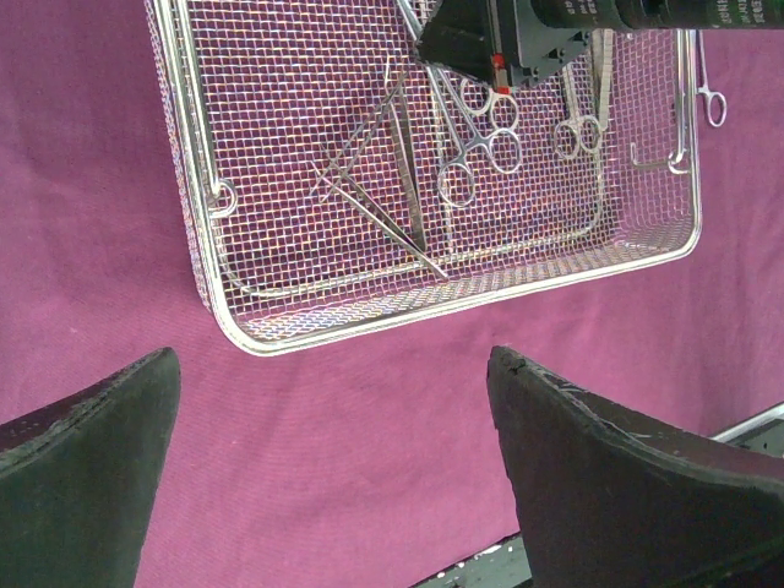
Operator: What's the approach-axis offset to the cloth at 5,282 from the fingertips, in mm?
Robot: 83 millimetres
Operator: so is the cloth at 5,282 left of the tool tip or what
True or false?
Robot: true
